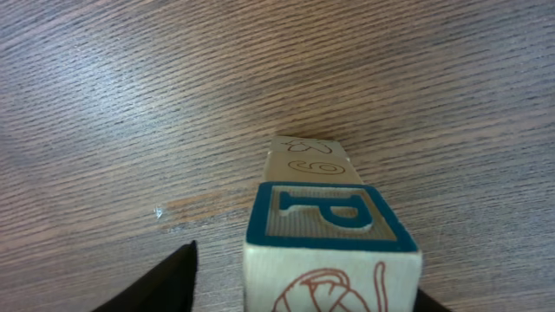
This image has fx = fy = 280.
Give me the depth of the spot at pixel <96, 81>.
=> Roughly 13.1 centimeters.
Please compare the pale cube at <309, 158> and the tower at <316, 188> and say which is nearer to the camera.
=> The tower.
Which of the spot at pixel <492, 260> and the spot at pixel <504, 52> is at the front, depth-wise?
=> The spot at pixel <504, 52>.
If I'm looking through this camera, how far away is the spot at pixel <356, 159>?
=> Roughly 13.2 centimeters.
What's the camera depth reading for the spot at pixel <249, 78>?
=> Roughly 12.5 centimeters.
